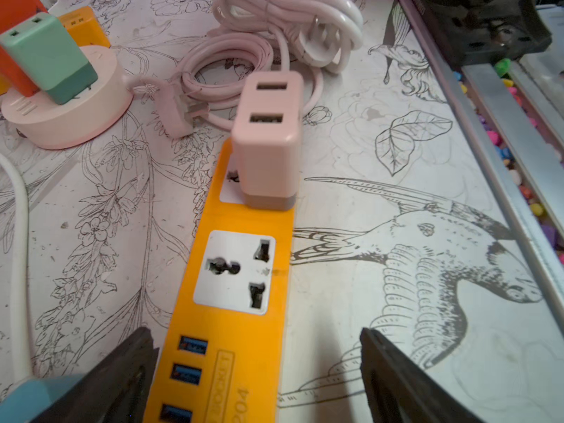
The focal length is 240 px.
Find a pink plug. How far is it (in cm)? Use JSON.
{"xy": [266, 146], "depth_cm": 10.9}
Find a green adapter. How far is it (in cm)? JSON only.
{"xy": [45, 55], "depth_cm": 17.1}
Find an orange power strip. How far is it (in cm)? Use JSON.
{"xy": [224, 329], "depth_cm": 11.4}
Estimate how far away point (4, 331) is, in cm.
13.8
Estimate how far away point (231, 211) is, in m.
0.14
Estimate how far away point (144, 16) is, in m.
0.32
